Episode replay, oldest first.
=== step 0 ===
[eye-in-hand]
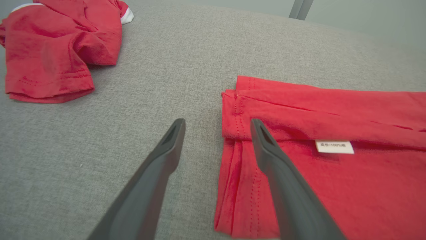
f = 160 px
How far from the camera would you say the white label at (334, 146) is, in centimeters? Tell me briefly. About 12.4 cm from the camera.
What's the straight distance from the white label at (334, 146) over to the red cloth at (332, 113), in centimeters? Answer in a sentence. It's about 2.8 cm.
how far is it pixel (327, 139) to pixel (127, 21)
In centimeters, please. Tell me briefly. Estimated: 31.6 cm.
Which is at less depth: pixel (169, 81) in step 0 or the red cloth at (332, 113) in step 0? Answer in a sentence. The closer one is the red cloth at (332, 113) in step 0.
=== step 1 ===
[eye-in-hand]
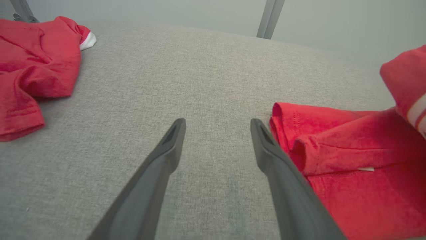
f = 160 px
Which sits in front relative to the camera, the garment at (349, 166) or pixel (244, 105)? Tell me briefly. The garment at (349, 166), I think.
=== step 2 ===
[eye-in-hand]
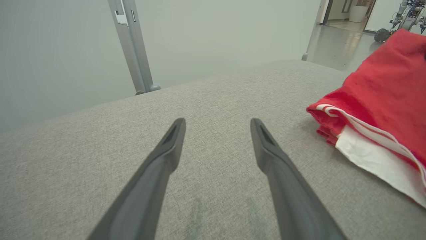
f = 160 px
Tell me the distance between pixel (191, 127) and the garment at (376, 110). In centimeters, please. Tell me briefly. Straight line: 23.3 cm.
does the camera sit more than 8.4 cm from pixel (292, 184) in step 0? no
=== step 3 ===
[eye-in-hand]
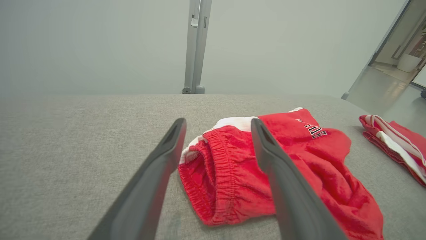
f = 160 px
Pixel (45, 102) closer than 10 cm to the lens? no
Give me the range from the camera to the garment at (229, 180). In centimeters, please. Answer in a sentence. It's 14.7 cm away.
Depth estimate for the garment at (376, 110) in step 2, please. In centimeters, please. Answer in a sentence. It's 18.8 cm away.
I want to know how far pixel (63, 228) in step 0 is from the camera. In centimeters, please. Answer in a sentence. It's 10.4 cm away.
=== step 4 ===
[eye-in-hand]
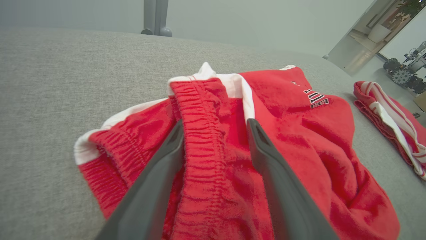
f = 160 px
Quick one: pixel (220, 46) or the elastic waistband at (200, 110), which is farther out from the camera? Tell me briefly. Pixel (220, 46), I'd say.
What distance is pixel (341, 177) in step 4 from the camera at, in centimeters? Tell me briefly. Approximately 14.0 cm.
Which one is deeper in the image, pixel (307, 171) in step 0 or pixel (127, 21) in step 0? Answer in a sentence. Pixel (127, 21) in step 0, it's more distant.
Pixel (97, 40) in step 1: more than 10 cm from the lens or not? yes
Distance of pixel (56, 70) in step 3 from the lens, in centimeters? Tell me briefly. About 51.1 cm from the camera.
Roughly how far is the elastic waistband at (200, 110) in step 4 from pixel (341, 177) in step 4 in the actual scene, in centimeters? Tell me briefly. 14.1 cm or so.
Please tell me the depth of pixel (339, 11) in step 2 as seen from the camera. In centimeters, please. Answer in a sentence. Its depth is about 342.5 cm.
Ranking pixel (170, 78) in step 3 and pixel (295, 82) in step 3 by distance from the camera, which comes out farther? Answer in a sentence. It's pixel (295, 82) in step 3.
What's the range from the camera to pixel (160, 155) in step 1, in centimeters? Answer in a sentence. That's 7.5 cm.
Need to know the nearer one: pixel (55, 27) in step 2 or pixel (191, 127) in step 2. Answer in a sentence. I'd say pixel (191, 127) in step 2.
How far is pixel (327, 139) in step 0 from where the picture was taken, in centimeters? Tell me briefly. Estimated at 12.5 cm.
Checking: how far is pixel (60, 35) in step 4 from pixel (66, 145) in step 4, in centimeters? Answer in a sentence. It's about 16.4 cm.
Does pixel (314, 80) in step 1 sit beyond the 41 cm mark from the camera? no
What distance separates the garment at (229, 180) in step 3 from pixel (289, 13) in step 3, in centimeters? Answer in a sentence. I'd say 73.0 cm.
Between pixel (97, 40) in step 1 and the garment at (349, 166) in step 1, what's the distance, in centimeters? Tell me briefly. Straight line: 39.1 cm.
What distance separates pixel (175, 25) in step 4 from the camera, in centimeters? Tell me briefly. About 54.6 cm.
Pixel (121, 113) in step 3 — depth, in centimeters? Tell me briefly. Roughly 27.4 cm from the viewpoint.
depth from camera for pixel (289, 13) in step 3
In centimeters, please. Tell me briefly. Looks like 63.3 cm.
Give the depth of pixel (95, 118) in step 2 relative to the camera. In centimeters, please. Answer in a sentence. Pixel (95, 118) in step 2 sits about 26.4 cm away.
